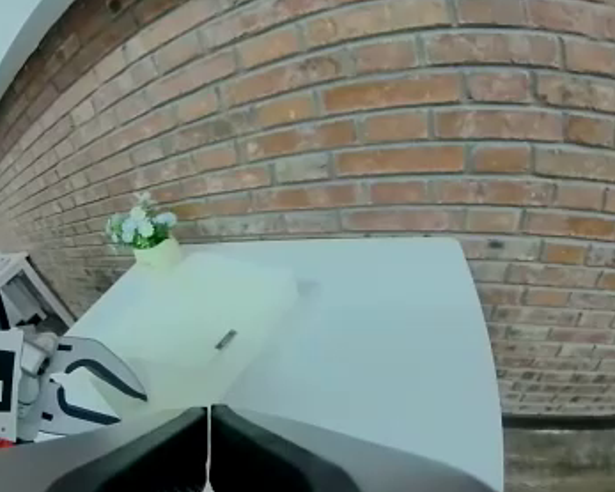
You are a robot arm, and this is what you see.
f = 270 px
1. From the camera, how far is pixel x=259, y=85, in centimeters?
Estimated at 48.3 cm.
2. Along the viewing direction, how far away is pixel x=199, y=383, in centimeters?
Around 33.9 cm.
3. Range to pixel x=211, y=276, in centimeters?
Depth: 57.3 cm.
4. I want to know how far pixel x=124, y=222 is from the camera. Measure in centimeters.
Pixel x=124, y=222 sits about 50.6 cm away.
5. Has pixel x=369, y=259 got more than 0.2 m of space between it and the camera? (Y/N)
Y
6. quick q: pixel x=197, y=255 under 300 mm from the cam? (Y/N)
N
